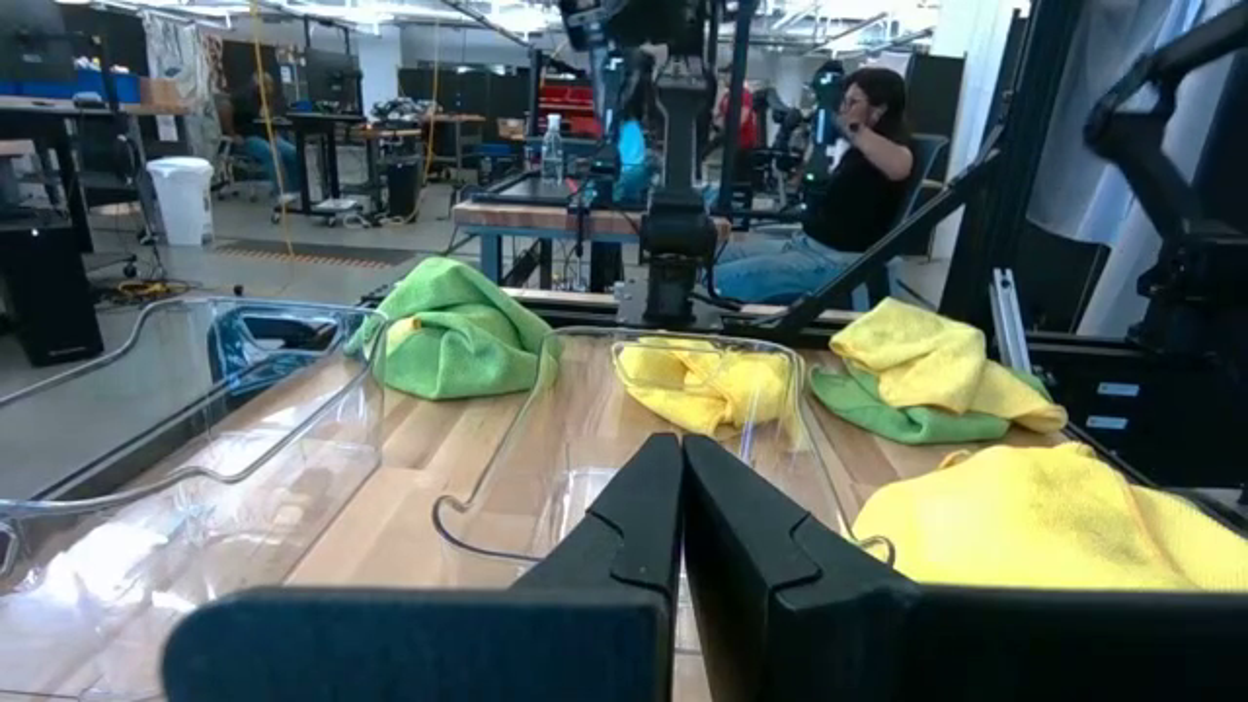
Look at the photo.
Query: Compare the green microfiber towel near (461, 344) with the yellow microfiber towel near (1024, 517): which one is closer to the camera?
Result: the yellow microfiber towel
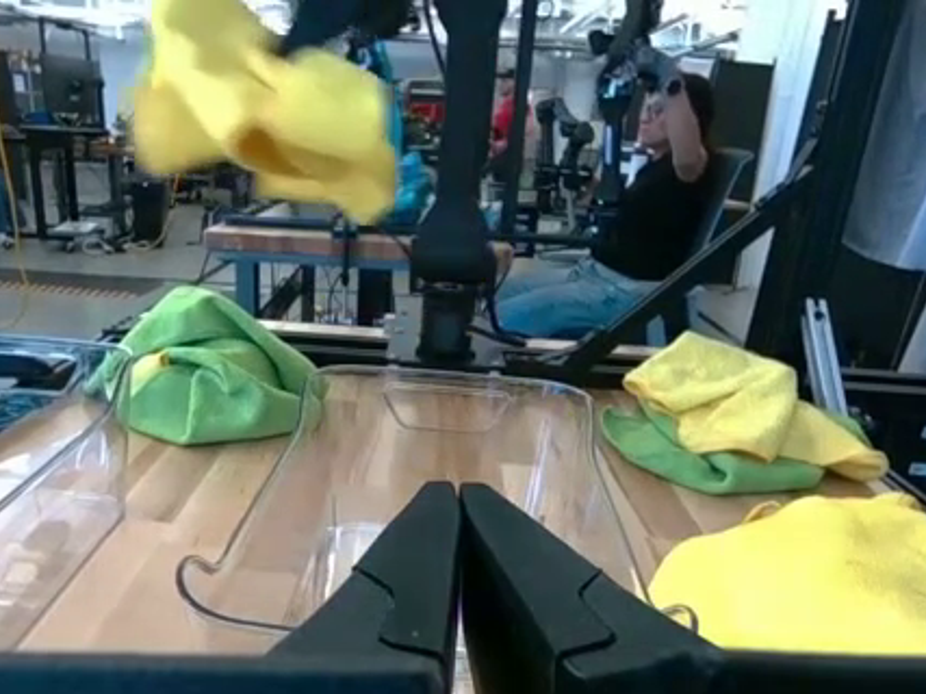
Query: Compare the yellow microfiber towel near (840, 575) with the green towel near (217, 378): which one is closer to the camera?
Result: the yellow microfiber towel
